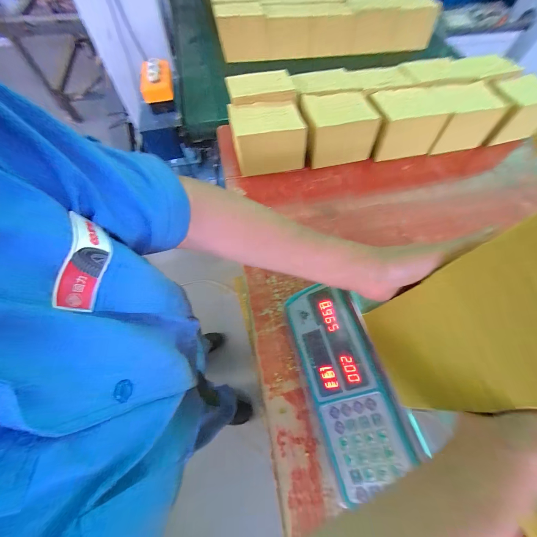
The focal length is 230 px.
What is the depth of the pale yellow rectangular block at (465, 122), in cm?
66.5
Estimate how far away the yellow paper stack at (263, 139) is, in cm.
60.4
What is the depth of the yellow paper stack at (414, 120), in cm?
63.9
